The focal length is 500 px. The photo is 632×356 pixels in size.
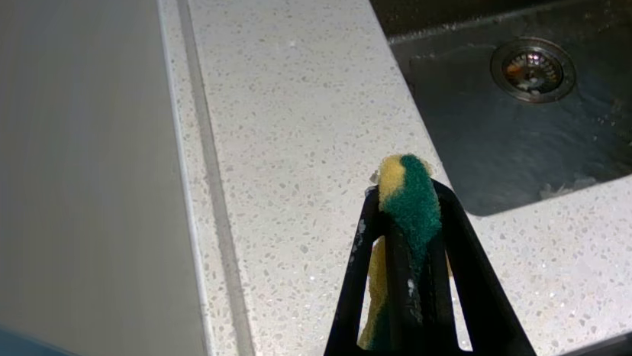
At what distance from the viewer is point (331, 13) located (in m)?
0.46

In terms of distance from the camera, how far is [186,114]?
34.8cm

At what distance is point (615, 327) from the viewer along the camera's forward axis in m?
0.28

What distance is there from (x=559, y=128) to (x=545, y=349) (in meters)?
0.43

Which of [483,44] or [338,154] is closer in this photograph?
[338,154]

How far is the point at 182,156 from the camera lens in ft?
1.08

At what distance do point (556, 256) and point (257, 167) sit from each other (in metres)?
0.22

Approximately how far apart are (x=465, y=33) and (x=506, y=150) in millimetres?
212

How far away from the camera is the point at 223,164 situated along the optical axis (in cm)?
37.7

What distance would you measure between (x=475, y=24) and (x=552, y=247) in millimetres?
508

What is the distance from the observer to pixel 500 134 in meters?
0.63

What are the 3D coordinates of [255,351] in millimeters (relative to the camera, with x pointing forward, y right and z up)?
(301, -37, -106)

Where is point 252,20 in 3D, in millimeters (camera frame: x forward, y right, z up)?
(456, -55, 138)

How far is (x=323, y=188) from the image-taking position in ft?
1.18

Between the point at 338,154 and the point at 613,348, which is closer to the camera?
the point at 613,348

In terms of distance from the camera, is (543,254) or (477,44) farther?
(477,44)

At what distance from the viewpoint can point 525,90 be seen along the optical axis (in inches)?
26.39

